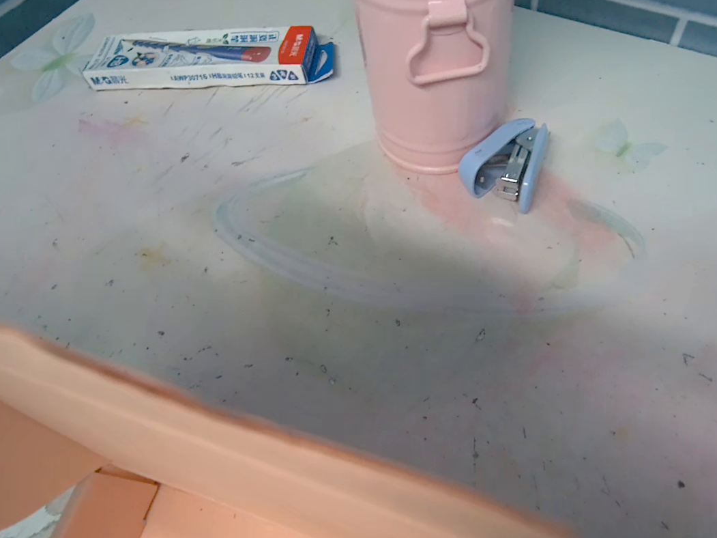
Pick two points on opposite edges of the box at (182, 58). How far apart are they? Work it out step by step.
Physical size ≈ 20.3 cm
Endpoints: (88, 62), (334, 54)
Size in pixels = √((334 − 88)² + (62 − 54)²) = 246 px
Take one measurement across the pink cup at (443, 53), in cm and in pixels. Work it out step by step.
Physical size ≈ 8.4 cm
Endpoints: (364, 58), (510, 50)
Size in pixels = √((510 − 364)² + (58 − 50)²) = 146 px
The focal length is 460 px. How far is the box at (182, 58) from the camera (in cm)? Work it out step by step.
Distance from the camera = focal length × physical size ÷ size in pixels = 460 × 20.3 ÷ 246 = 38.0 cm
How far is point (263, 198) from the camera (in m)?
0.318
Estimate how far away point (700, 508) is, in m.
0.213
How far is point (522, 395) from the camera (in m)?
0.243
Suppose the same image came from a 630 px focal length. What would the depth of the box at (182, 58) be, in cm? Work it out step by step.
Distance from the camera = focal length × physical size ÷ size in pixels = 630 × 20.3 ÷ 246 = 52.0 cm
